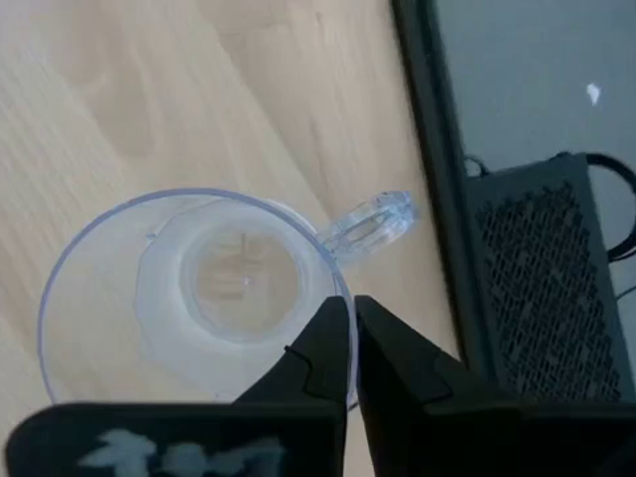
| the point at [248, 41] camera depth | 24.7 centimetres |
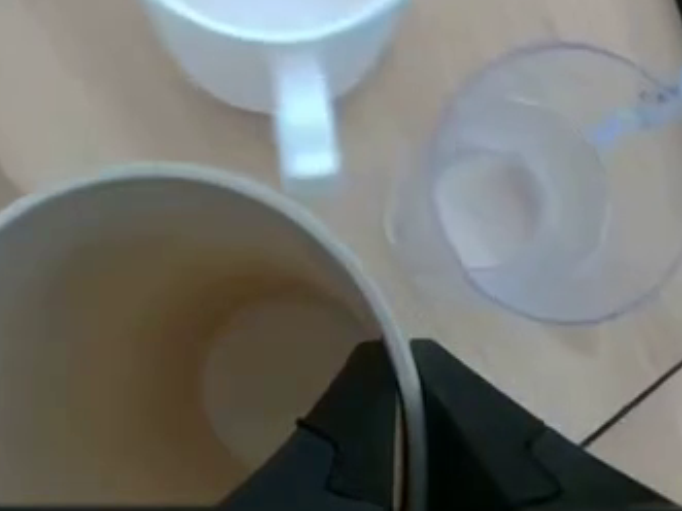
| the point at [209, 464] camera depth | 16.3 centimetres |
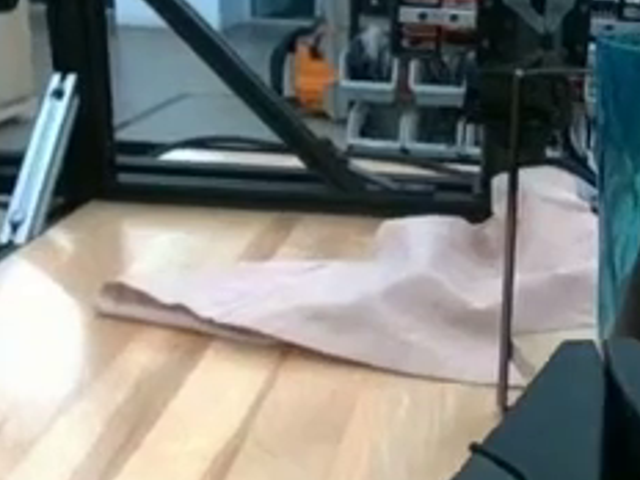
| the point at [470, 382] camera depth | 49.2 centimetres |
